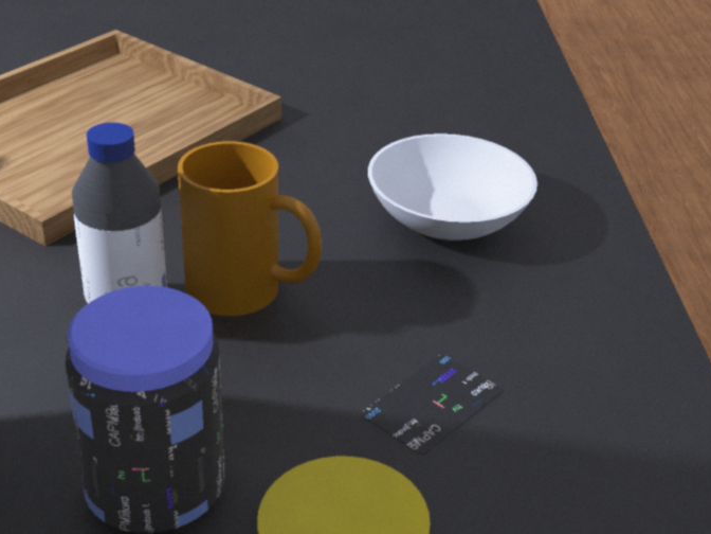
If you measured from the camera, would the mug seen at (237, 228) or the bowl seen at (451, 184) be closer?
The mug.
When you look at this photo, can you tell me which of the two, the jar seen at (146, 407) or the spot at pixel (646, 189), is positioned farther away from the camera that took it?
The spot at pixel (646, 189).
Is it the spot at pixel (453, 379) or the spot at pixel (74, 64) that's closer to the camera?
The spot at pixel (453, 379).
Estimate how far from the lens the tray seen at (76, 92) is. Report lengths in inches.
Around 42.1 inches.
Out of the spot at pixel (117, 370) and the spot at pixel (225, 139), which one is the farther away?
The spot at pixel (225, 139).
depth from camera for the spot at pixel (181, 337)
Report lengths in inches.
Around 23.4 inches.
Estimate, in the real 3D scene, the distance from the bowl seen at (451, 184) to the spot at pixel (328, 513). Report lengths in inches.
Around 15.0 inches.
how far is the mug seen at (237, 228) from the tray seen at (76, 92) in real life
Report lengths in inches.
Around 15.1 inches.
